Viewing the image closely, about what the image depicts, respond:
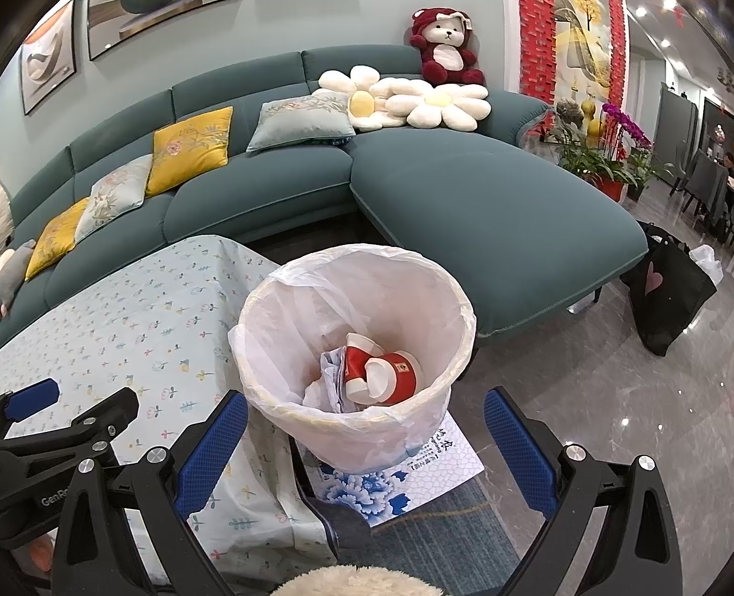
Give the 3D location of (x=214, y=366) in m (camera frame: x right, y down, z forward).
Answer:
(-0.167, 0.074, 0.285)

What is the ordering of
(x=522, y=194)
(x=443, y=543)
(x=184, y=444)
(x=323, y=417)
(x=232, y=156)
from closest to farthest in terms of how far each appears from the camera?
(x=184, y=444) → (x=323, y=417) → (x=443, y=543) → (x=522, y=194) → (x=232, y=156)

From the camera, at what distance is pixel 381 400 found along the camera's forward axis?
366 mm

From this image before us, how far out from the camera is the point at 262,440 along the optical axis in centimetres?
28.7

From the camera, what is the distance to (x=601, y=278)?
1.728 ft

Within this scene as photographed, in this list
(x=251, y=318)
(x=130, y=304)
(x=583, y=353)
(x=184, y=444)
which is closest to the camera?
(x=184, y=444)

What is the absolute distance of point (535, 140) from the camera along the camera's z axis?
4.845ft

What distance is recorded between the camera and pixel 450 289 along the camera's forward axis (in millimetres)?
314

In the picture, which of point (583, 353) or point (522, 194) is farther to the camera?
point (583, 353)

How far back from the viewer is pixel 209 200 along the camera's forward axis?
835 millimetres

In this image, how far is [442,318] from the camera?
34.4 cm

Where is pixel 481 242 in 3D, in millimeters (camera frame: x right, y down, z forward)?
(210, -104, 506)

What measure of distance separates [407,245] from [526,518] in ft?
2.241

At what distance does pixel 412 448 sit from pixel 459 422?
0.409 m

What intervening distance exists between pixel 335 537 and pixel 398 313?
0.991 ft

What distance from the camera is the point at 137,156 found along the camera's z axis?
980 mm

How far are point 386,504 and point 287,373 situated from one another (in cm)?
24.4

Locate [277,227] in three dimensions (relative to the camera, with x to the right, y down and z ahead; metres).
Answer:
(-0.320, -0.256, 1.003)

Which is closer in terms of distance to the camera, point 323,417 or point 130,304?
point 323,417

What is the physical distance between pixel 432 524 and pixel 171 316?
2.038ft

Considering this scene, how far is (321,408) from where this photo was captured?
15.38 inches

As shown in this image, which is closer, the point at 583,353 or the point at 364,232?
the point at 583,353

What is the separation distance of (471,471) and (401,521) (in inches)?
9.44
